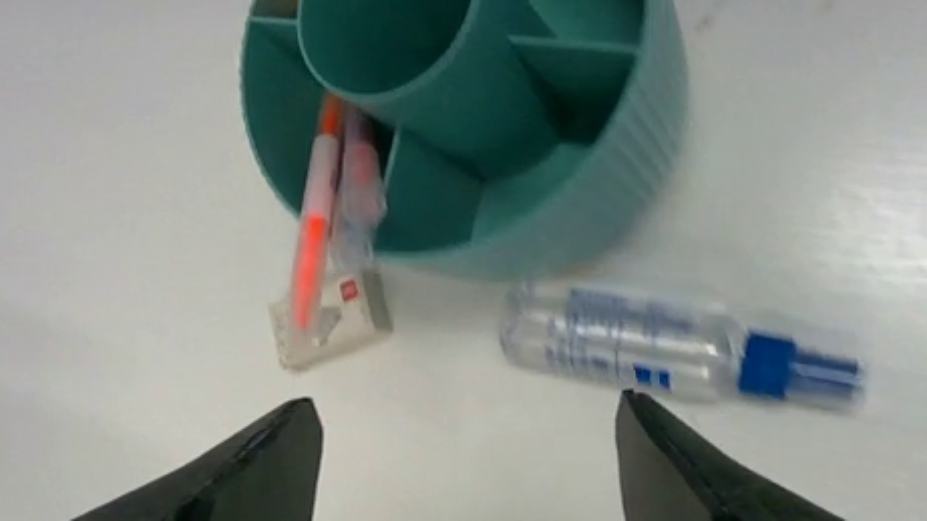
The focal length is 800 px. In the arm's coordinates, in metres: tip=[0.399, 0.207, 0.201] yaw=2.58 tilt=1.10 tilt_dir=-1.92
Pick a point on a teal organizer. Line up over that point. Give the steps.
Teal organizer: at (501, 25)
Going straight down, the gripper lands at: (661, 432)
Error right in the picture ≈ -0.017 m
Error up in the picture ≈ 0.116 m
Picture right, in the arm's axes = (cos(yaw), sin(yaw)) = (cos(2.58), sin(2.58)) = (-0.846, 0.533)
Picture up, in the arm's axes = (-sin(yaw), cos(yaw)) = (-0.533, -0.846)
Move = error right · picture right + error up · picture up = -0.017 · (-0.846, 0.533) + 0.116 · (-0.533, -0.846) = (-0.047, -0.107) m
New position = tip + move = (0.399, 0.207) + (-0.047, -0.107) = (0.352, 0.100) m
Distance to move = √((-0.047)² + (-0.107)²) = 0.117 m
Already lined up (within 0.02 m)? 0.117 ≥ 0.02, so no
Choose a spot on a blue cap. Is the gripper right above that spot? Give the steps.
Blue cap: at (779, 371)
Going straight down, the gripper lands at: (661, 432)
Error right in the picture ≈ 0.046 m
Error up in the picture ≈ 0.018 m
Picture right, in the arm's axes = (cos(yaw), sin(yaw)) = (cos(2.58), sin(2.58)) = (-0.846, 0.533)
Picture up, in the arm's axes = (-sin(yaw), cos(yaw)) = (-0.533, -0.846)
Move = error right · picture right + error up · picture up = 0.046 · (-0.846, 0.533) + 0.018 · (-0.533, -0.846) = (-0.049, 0.009) m
New position = tip + move = (0.399, 0.207) + (-0.049, 0.009) = (0.350, 0.216) m
Distance to move = √((-0.049)² + 0.009²) = 0.050 m
Lined up (within 0.02 m)? 0.050 ≥ 0.02, so no
